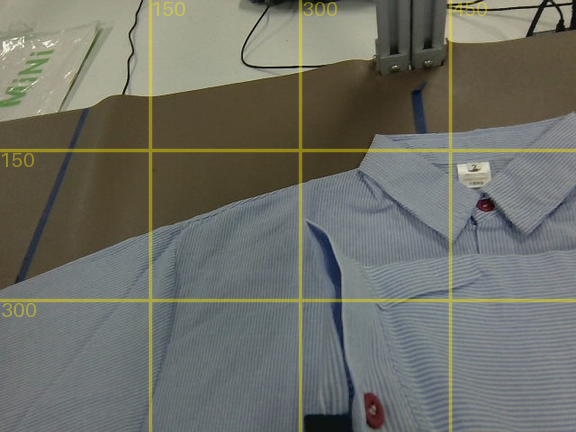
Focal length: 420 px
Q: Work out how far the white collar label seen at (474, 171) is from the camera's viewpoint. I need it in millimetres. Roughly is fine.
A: Approx. 355 mm
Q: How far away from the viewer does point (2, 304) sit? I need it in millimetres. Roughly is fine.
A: Approx. 399 mm
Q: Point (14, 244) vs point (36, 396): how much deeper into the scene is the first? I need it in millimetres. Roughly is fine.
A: Approx. 98 mm
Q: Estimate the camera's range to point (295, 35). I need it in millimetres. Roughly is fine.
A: Approx. 682 mm
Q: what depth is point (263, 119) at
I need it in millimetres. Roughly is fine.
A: Approx. 448 mm
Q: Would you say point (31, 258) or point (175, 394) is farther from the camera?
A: Point (31, 258)
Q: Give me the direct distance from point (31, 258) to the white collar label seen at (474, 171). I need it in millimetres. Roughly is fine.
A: Approx. 434 mm
